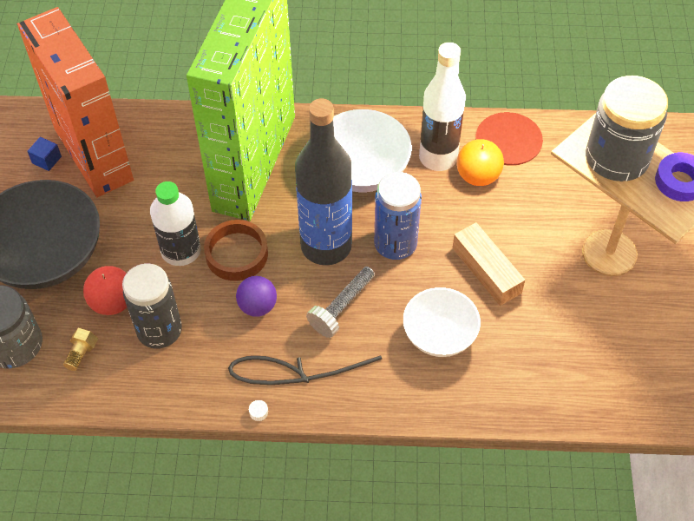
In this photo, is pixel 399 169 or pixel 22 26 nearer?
pixel 22 26

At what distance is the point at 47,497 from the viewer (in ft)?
7.37

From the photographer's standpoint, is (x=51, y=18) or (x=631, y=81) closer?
(x=631, y=81)

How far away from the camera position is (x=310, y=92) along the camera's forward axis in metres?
2.85

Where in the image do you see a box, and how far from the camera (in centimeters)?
(242,101), 142.5 centimeters

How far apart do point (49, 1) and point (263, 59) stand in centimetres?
178.6

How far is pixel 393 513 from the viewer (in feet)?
7.29

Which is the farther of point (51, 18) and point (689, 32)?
point (689, 32)

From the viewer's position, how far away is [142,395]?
1.46 m

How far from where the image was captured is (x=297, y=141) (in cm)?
169.7

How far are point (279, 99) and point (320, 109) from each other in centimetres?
28.2

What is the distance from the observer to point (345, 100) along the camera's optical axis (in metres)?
2.84

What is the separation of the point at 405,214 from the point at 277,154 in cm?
28.8

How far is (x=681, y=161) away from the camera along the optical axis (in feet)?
4.58

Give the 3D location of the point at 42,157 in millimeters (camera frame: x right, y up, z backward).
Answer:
(-461, 156, -1640)

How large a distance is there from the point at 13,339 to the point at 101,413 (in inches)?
5.93

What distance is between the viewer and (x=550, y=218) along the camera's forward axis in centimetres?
161.4

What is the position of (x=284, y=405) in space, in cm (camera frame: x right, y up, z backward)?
(-8.3, -19.5, -144.8)
